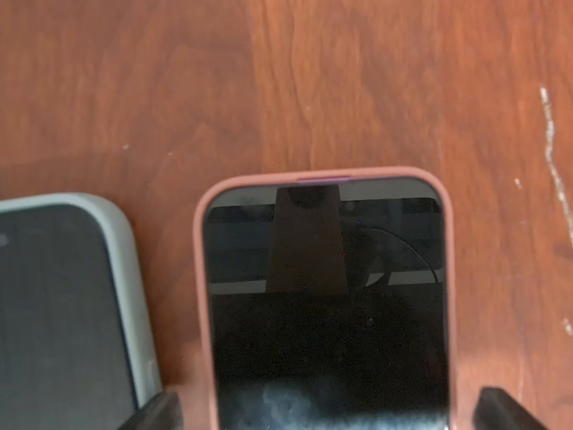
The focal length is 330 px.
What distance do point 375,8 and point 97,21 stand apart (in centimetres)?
8.5

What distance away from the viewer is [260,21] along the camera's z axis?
10.6 centimetres

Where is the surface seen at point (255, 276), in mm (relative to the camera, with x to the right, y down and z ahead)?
(-9, 18, 106)

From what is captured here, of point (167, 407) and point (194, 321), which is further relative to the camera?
point (194, 321)

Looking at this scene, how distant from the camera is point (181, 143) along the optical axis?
0.362ft

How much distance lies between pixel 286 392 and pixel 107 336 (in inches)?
2.19

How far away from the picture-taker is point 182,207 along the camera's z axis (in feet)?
0.366

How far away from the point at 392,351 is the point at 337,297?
2.4cm

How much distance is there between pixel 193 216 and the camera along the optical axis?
0.366ft

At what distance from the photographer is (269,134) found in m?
0.108

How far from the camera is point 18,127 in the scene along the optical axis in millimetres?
113

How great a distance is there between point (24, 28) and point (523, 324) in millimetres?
183

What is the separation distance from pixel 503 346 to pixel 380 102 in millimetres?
90

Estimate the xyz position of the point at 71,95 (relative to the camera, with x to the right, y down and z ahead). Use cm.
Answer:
(-6.4, -3.4, 11.1)

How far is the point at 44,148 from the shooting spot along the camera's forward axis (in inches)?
4.44

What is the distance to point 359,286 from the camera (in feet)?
0.340

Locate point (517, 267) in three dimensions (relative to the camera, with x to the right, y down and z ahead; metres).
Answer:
(0.080, 0.017, 0.106)

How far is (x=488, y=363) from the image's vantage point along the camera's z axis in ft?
0.357

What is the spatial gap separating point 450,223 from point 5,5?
149mm
